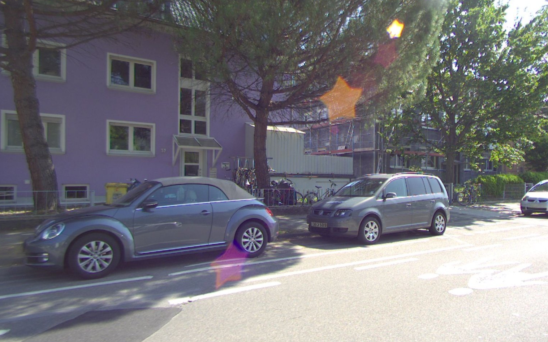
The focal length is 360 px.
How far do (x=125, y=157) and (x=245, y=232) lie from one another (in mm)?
11039

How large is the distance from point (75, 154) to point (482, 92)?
59.1 feet

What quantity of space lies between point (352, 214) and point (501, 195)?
1706cm

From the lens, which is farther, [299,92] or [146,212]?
[299,92]

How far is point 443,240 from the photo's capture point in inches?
307

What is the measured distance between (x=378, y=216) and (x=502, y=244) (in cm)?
264

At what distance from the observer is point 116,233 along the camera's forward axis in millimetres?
5508

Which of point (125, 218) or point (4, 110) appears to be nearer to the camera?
point (125, 218)

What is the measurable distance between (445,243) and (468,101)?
14.5 meters

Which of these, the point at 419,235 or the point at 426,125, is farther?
the point at 426,125

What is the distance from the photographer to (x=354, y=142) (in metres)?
24.3

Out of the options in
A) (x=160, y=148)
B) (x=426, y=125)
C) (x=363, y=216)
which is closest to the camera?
(x=363, y=216)

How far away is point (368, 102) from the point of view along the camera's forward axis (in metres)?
12.0

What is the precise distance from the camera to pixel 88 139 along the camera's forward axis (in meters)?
15.1

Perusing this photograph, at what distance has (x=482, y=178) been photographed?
63.0 feet

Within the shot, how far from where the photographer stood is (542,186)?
560 inches

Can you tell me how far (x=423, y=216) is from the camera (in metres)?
9.20

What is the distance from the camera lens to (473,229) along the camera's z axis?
947 cm

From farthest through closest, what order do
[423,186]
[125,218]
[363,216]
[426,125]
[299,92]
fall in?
[426,125] > [299,92] > [423,186] > [363,216] > [125,218]

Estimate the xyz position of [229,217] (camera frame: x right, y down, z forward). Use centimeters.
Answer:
(-79, 80, 643)

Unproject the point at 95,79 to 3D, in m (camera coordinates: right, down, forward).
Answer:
(-7.28, -3.61, 15.25)

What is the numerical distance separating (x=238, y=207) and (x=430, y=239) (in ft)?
14.7

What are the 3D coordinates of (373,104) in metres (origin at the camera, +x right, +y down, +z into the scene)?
(4.14, -2.67, 14.55)
